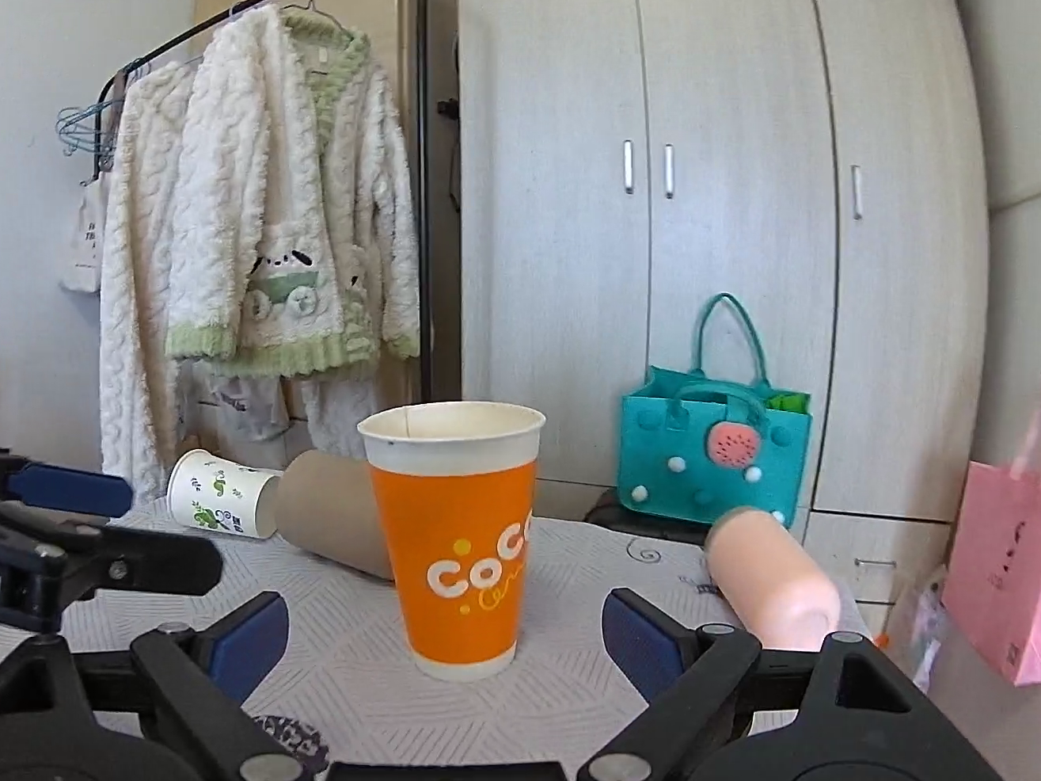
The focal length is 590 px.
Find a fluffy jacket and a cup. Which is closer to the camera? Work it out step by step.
Fluffy jacket: at (139, 409), depth ≈ 95.6 cm
Cup: at (451, 466), depth ≈ 25.3 cm
Comparison: 25.3 < 95.6
Closer: cup
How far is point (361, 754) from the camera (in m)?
0.24
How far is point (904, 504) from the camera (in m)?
0.87
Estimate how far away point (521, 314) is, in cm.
105.3
